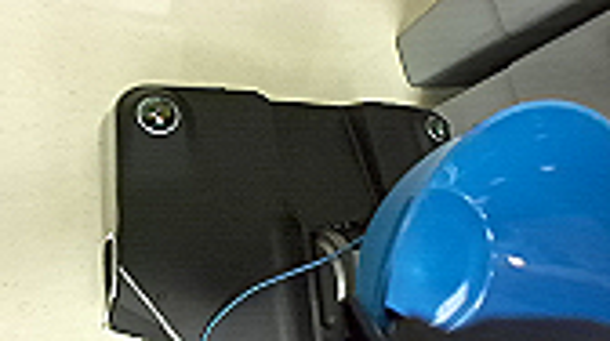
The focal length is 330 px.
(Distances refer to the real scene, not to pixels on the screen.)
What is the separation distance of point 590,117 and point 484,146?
4.6 cm

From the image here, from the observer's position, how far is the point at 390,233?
0.137 m

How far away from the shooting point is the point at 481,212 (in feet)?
0.626

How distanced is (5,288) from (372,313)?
0.743 metres

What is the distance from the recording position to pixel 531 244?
18.9cm

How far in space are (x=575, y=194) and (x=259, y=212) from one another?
35.9 centimetres

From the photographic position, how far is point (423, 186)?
13.2 cm

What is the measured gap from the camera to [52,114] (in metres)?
0.671

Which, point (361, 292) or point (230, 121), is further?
point (230, 121)

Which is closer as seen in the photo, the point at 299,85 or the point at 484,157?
the point at 484,157

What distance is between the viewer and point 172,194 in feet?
1.442

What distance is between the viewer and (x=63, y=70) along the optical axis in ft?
2.281

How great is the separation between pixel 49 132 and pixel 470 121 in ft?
3.316

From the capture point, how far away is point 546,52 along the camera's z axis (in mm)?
750

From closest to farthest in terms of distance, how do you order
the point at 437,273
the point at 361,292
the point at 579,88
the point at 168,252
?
the point at 361,292 → the point at 437,273 → the point at 168,252 → the point at 579,88

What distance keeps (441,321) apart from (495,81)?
853 millimetres

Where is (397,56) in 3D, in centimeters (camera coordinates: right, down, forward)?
(32.7, -40.5, 116.4)

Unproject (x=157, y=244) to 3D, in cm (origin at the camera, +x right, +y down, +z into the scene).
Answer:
(-18.4, 9.3, 41.3)

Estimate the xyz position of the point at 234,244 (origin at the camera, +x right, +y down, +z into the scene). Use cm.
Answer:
(-9.4, 9.9, 43.9)

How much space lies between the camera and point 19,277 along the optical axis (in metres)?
0.597

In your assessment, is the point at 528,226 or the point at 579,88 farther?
the point at 579,88

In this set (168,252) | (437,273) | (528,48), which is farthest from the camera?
(528,48)

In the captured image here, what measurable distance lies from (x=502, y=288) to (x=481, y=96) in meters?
0.834
